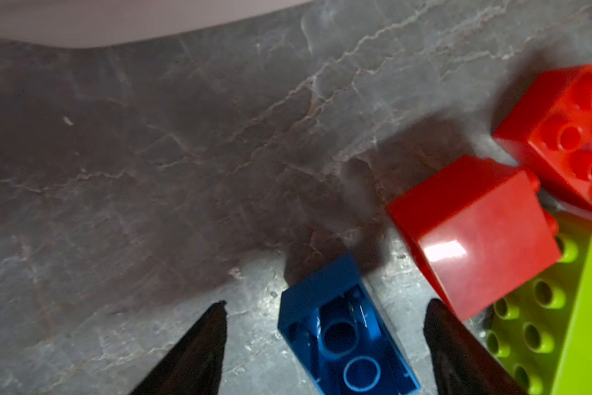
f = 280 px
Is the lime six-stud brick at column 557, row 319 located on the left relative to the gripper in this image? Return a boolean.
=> False
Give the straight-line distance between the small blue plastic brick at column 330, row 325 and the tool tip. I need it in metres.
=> The small blue plastic brick at column 330, row 325 is 0.004 metres away.
